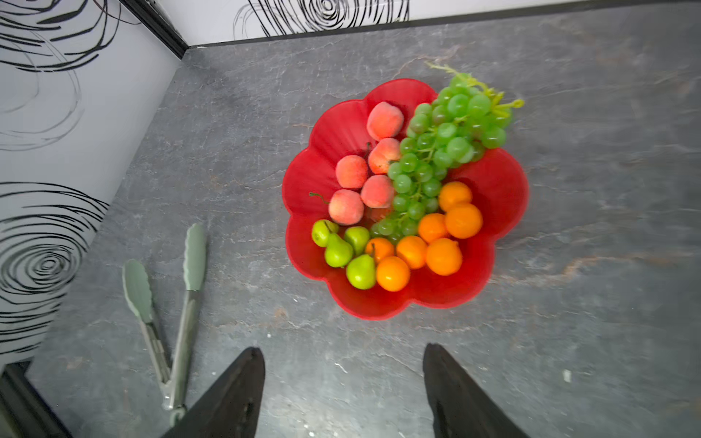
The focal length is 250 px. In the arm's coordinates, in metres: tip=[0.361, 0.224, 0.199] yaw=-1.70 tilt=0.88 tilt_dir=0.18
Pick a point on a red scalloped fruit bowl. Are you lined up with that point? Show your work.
Red scalloped fruit bowl: pixel (495, 177)
Where the gripper would land, going straight down: (406, 332)
Error right in the image ≈ 0.100 m
Error up in the image ≈ 0.135 m
Image right, in the arm's axes = (cos(yaw), sin(yaw)) = (cos(-1.70), sin(-1.70)) = (-0.129, -0.992)
Image up, in the arm's axes = (-sin(yaw), cos(yaw)) = (0.992, -0.129)
Move = error right × image right + error up × image up = 0.100 × (-0.129, -0.992) + 0.135 × (0.992, -0.129) = (0.121, -0.117) m
New position = tip + move = (0.361, 0.224) + (0.121, -0.117) = (0.482, 0.107) m
Length of the move = √(0.121² + (-0.117)²) = 0.168 m
Lined up (within 0.02 m)? 0.168 ≥ 0.02, so no
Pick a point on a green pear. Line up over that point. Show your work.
Green pear: pixel (339, 250)
Where the gripper would land, going straight down: (406, 332)
Error right in the image ≈ -0.058 m
Error up in the image ≈ 0.076 m
Image right, in the arm's axes = (cos(yaw), sin(yaw)) = (cos(-1.70), sin(-1.70)) = (-0.129, -0.992)
Image up, in the arm's axes = (-sin(yaw), cos(yaw)) = (0.992, -0.129)
Move = error right × image right + error up × image up = -0.058 × (-0.129, -0.992) + 0.076 × (0.992, -0.129) = (0.083, 0.048) m
New position = tip + move = (0.361, 0.224) + (0.083, 0.048) = (0.444, 0.272) m
Length of the move = √(0.083² + 0.048²) = 0.096 m
Lined up to begin with (within 0.02 m)? 0.096 ≥ 0.02, so no
